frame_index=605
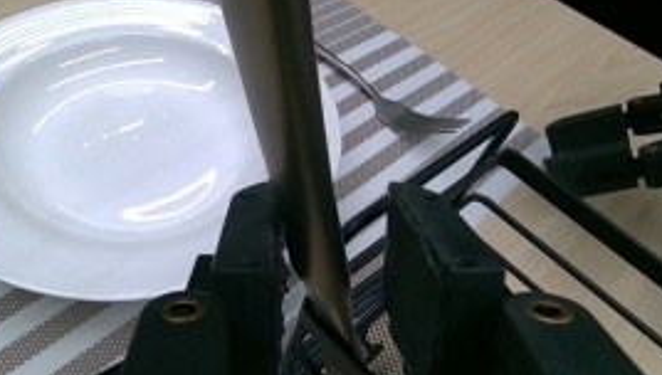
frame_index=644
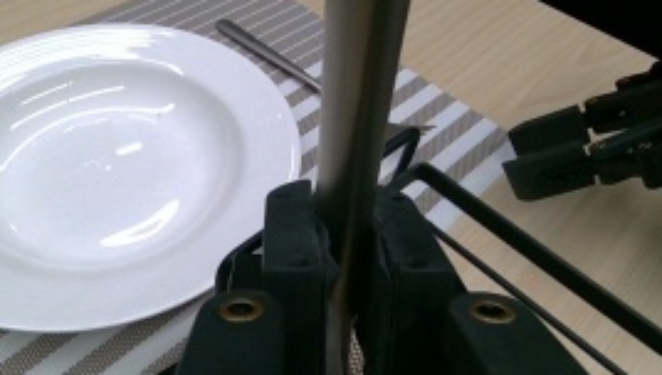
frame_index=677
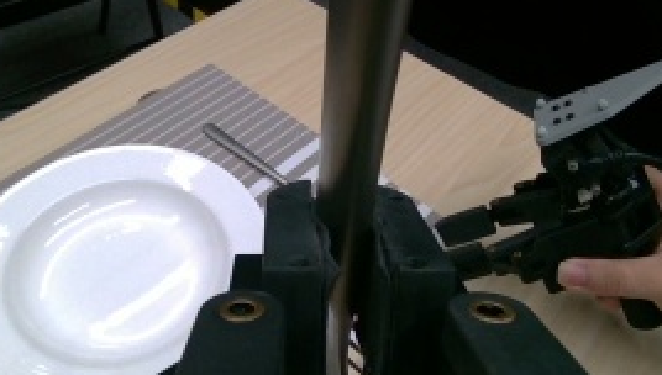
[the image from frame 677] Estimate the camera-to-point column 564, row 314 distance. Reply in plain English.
In camera coordinates, point column 564, row 314 has a depth of 40.7 cm.
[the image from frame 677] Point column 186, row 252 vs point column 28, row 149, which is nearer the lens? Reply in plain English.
In the comparison between point column 186, row 252 and point column 28, row 149, the closer to the camera is point column 186, row 252.
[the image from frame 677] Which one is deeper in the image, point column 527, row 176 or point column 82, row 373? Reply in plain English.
Looking at point column 82, row 373 and point column 527, row 176, the one further back is point column 527, row 176.
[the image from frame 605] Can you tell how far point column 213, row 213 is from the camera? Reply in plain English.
Seen from the camera, point column 213, row 213 lies at a depth of 26.4 cm.
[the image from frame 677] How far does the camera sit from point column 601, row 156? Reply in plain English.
The estimated depth of point column 601, row 156 from the camera is 30.6 cm.
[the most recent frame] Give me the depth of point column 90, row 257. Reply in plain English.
In camera coordinates, point column 90, row 257 has a depth of 37.7 cm.
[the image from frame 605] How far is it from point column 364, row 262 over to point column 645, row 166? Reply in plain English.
Between point column 364, row 262 and point column 645, row 166, the distance is 14.1 cm.
